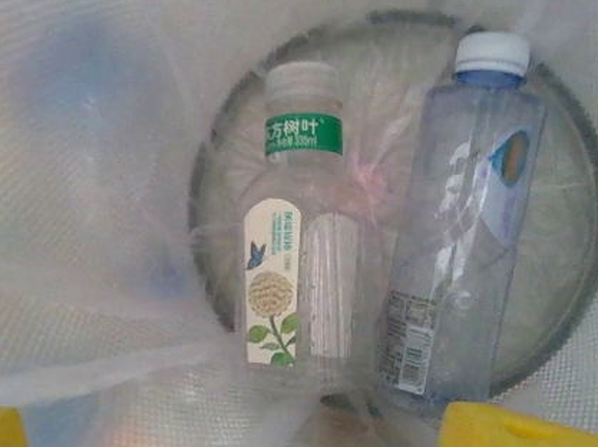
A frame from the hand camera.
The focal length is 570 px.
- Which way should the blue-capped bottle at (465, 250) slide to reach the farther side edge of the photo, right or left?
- Left
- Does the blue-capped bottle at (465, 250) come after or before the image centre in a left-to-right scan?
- After
